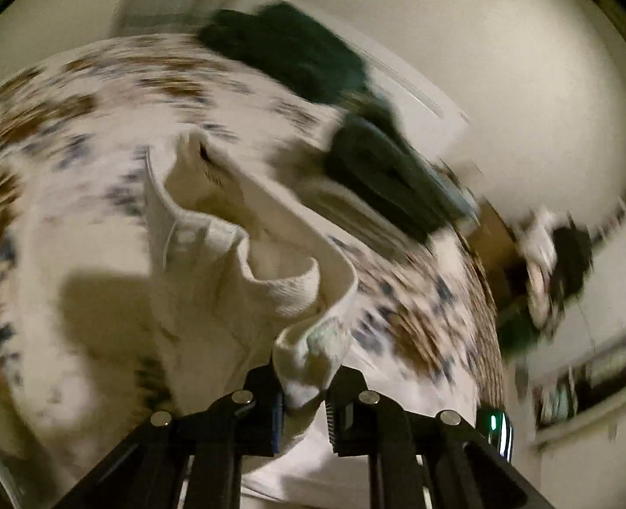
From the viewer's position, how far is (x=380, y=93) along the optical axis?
1.49 meters

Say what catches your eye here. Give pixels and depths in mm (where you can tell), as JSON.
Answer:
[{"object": "dark green folded garments", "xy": [370, 171], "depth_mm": 446}, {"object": "white cotton pants", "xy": [257, 258]}, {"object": "floral-print bedspread", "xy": [31, 162]}]

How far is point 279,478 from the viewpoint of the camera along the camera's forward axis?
0.701ft

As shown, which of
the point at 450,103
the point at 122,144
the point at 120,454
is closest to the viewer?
the point at 120,454

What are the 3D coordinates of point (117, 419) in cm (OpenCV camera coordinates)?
(-18.6, 15.3, 16.5)

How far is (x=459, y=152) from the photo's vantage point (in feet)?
5.60

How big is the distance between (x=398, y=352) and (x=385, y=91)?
166.3cm

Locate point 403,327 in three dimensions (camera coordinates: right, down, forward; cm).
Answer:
(17.0, 13.4, 46.3)

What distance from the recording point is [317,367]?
3.32 inches

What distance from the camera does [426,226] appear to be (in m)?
0.51

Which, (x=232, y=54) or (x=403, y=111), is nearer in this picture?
(x=232, y=54)

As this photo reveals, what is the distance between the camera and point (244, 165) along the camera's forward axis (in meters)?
0.48

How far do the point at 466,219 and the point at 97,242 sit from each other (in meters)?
0.62

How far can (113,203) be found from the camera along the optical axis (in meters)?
0.29

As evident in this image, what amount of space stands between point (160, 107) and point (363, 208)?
1.610 feet

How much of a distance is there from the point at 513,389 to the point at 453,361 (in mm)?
2099

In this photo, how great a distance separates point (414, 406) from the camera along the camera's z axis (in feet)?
1.20
